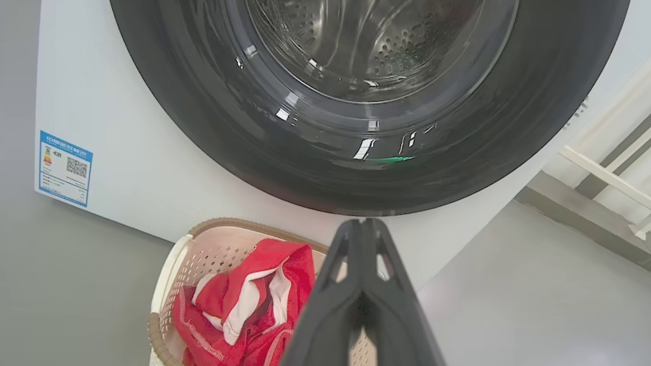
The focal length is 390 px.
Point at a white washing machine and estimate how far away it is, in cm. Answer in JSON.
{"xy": [324, 51], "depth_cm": 46.9}
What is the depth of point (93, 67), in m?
0.438
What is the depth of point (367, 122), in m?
0.490
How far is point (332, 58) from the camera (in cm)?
47.2
